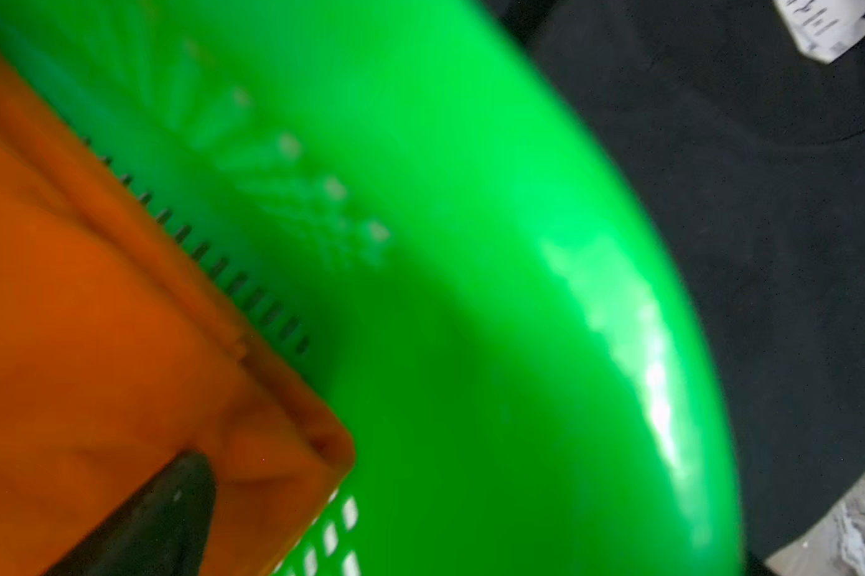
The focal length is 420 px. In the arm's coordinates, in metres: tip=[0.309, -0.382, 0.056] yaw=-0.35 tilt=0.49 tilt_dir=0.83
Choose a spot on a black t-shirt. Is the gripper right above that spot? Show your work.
Black t-shirt: pixel (822, 182)
Spot straight below the gripper: (390, 415)
Error right in the picture ≈ 0.154 m
Error up in the picture ≈ 0.065 m
Picture right, in the arm's axes = (cos(yaw), sin(yaw)) = (cos(-0.35), sin(-0.35)) = (0.939, -0.343)
Picture up, in the arm's axes = (-sin(yaw), cos(yaw)) = (0.343, 0.939)
Move = error right * picture right + error up * picture up = 0.154 * (0.939, -0.343) + 0.065 * (0.343, 0.939) = (0.167, 0.008) m
New position = tip + move = (0.309, -0.382) + (0.167, 0.008) = (0.476, -0.374) m
Distance to move = sqrt(0.167^2 + 0.008^2) = 0.167 m
Lined up (within 0.02 m)? 0.167 >= 0.02, so no
